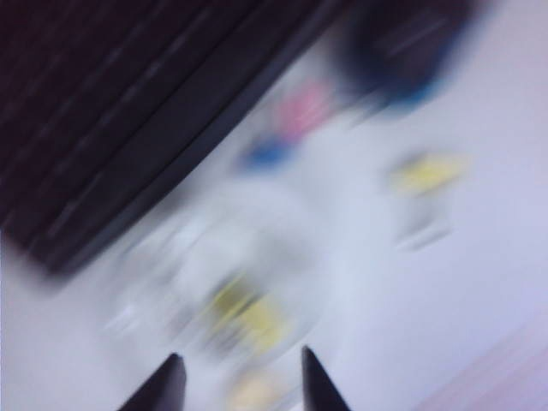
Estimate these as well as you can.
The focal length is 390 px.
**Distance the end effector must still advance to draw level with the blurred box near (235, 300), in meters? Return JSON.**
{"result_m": 0.107}

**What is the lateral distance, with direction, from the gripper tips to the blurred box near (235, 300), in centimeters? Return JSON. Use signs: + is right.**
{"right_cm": -1.9}

